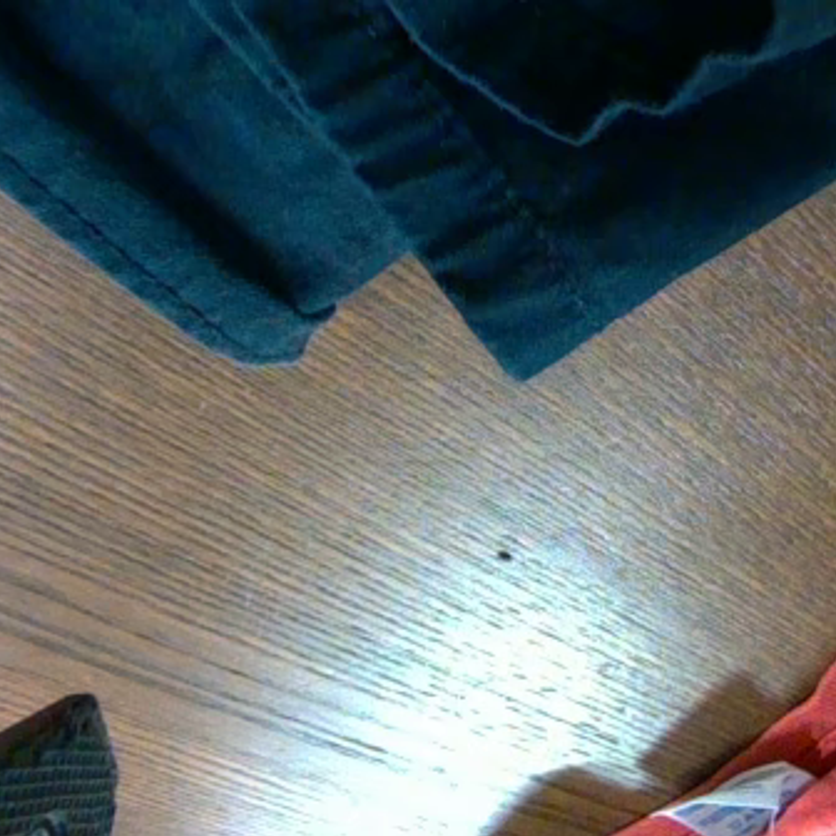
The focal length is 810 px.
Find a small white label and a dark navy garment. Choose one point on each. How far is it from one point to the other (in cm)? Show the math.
Small white label: at (732, 812), depth ≈ 20.3 cm
Dark navy garment: at (255, 145), depth ≈ 9.0 cm
Difference across the image ≈ 15.1 cm
Depth difference = 20.3 - 9.0 = 11.3 cm
Distance = √(difference across the image² + depth difference²) = √(15.1² + 11.3²) = 18.9 cm
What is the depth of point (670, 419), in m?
0.152
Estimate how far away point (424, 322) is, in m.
0.135
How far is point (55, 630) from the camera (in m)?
0.156
